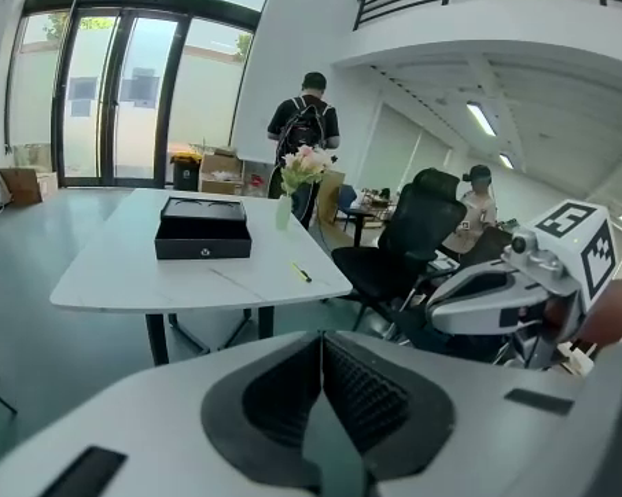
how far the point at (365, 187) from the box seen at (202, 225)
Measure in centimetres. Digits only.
401
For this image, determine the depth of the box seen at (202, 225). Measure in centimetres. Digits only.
56
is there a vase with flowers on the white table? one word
Yes
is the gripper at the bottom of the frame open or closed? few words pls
Looks closed, tips touching
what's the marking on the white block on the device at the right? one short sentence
It has black-and-white square fiducial-style markers on its faces.
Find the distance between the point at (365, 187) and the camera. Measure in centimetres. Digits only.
410
